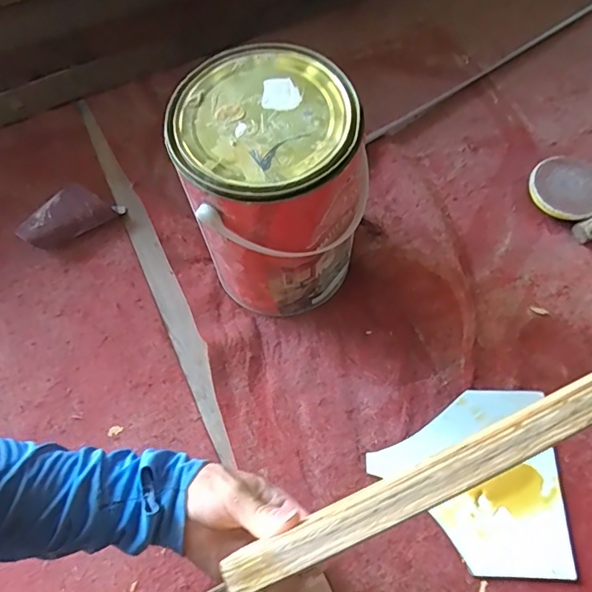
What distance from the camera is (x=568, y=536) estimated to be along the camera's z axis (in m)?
0.493

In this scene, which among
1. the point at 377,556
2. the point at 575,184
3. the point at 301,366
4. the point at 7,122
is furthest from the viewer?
the point at 7,122

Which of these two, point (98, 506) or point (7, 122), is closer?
point (98, 506)

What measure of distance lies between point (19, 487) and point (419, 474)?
0.286 meters

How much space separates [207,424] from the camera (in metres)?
0.563

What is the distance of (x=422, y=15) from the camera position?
850mm

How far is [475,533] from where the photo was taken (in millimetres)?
499

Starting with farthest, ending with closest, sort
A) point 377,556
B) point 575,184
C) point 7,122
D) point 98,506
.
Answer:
point 7,122 → point 575,184 → point 377,556 → point 98,506

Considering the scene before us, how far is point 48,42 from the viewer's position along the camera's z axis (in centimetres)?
68.4

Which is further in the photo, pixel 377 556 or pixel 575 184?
pixel 575 184

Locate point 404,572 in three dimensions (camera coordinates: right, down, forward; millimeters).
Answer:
(109, 277, 493)

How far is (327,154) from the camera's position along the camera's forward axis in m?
0.411

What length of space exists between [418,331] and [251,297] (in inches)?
8.16

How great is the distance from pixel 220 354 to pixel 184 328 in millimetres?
66

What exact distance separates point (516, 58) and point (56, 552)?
2.978 ft

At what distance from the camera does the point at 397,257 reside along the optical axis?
0.649 m

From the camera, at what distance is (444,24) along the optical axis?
843 mm

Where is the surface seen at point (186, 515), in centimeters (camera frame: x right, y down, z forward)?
(-8.6, 17.3, 38.7)

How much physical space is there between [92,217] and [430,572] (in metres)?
0.581

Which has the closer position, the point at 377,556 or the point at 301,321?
the point at 377,556

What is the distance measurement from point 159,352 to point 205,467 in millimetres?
225

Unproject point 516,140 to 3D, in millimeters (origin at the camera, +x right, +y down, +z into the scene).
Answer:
(329, -231, 731)

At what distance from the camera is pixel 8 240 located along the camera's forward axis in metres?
0.687
